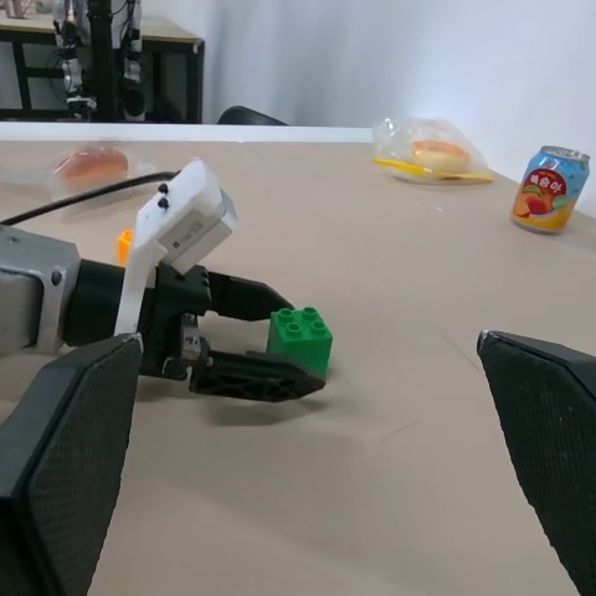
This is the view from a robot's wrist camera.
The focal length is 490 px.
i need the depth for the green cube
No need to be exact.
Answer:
28 centimeters
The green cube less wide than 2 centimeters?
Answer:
No
